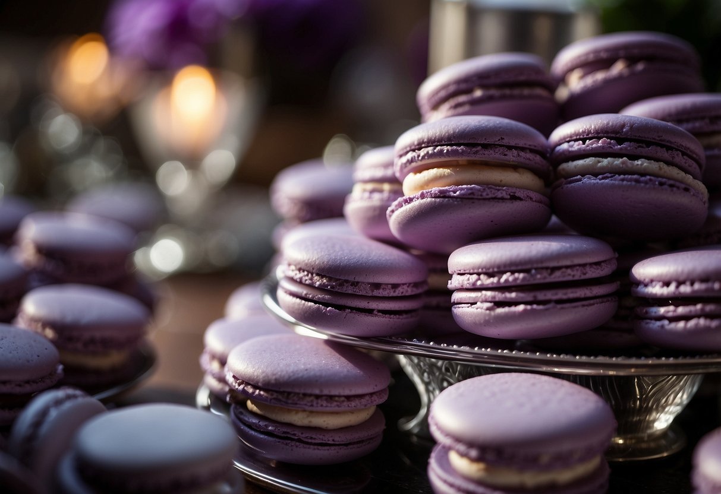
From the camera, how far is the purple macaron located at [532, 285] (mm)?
about 285 mm
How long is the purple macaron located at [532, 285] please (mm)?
about 44 mm
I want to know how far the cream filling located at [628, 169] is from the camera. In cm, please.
about 29.2 cm
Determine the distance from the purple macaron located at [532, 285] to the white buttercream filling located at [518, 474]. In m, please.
about 0.053 m
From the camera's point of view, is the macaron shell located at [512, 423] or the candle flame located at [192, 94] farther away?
the candle flame
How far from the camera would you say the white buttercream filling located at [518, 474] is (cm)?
about 25.6 cm
